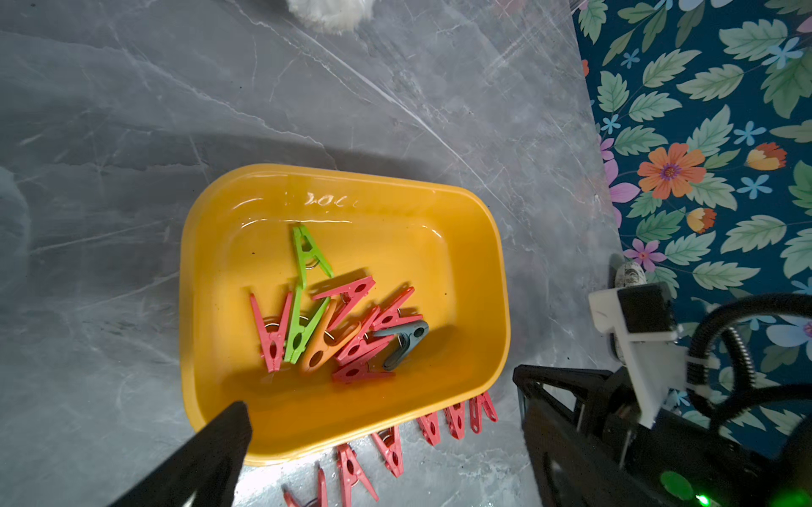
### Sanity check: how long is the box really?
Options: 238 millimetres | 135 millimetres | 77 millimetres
238 millimetres

